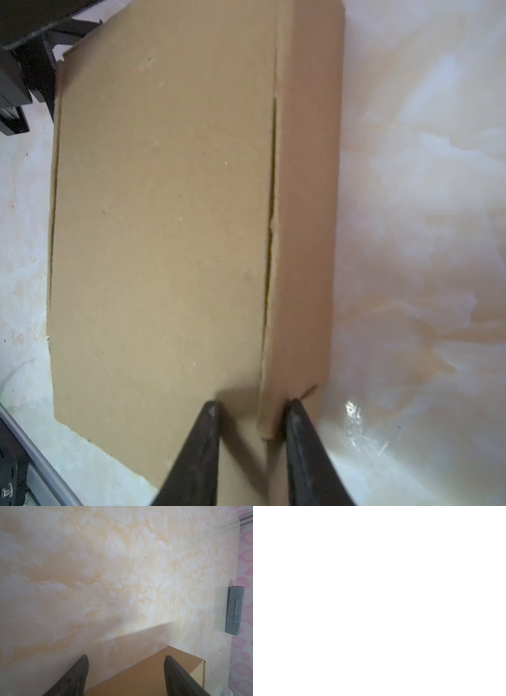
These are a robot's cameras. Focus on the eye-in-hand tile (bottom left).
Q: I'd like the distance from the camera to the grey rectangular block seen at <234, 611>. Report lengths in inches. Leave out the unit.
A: 14.5
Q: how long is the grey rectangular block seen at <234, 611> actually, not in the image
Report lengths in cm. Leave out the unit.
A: 16.2
